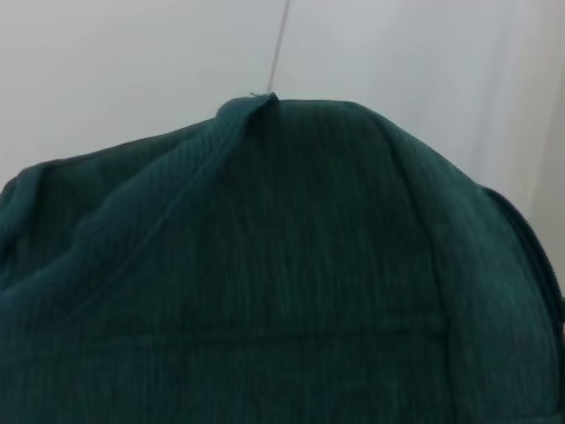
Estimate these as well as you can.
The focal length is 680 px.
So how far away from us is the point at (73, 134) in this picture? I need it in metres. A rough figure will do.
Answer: About 0.50 metres
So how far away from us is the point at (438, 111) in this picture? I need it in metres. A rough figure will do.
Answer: About 1.06 metres
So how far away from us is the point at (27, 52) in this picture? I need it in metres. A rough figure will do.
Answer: About 0.46 metres
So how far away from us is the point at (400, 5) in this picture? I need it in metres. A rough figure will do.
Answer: About 0.89 metres
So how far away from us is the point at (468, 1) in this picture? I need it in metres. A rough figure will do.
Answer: About 1.08 metres
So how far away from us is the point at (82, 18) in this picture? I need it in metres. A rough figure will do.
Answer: About 0.49 metres
